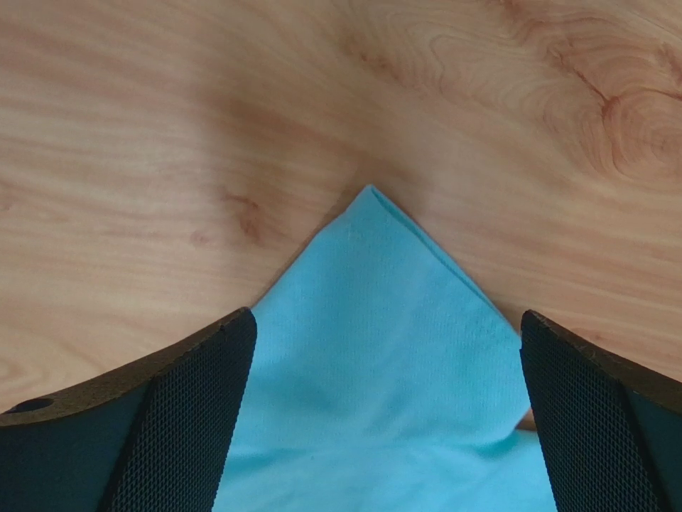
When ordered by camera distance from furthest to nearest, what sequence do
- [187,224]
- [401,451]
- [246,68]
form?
[401,451] > [187,224] > [246,68]

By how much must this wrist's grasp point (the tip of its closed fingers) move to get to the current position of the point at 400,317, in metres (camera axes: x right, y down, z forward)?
(0.013, 0.008, 0.066)

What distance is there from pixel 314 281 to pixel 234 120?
0.072 meters

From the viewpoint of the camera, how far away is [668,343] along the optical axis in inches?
9.42

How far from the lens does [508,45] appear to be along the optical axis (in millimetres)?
170

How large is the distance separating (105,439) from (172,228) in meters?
0.123

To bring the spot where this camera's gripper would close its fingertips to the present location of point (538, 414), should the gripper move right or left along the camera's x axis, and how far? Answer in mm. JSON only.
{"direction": "right", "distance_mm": 41}

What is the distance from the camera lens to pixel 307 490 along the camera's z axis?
253 mm

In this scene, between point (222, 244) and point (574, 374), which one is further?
point (222, 244)

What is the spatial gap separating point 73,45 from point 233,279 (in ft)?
0.319

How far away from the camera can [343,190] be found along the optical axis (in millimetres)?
187

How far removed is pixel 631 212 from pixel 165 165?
20.4 cm

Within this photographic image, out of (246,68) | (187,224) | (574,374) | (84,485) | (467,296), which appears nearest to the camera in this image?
(84,485)

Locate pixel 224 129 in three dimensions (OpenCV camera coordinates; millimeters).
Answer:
(-42, -46, 174)

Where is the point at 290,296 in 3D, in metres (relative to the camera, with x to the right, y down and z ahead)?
(-0.021, 0.018, 0.203)

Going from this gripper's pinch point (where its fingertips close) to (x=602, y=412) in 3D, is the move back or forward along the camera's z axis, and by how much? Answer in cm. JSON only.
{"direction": "back", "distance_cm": 6.3}

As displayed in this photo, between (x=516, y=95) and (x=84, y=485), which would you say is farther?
(x=516, y=95)

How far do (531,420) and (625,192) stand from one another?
0.137 metres

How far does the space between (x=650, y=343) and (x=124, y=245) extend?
0.871ft

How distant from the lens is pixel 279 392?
224 mm

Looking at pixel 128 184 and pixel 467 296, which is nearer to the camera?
pixel 128 184

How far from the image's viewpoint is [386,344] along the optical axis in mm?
220

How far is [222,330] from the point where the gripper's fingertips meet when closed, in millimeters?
52

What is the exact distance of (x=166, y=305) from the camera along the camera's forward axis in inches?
7.90

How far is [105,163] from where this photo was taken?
17.5 cm

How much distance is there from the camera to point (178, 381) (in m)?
0.098

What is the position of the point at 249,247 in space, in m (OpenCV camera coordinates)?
(-0.037, -0.004, 0.193)
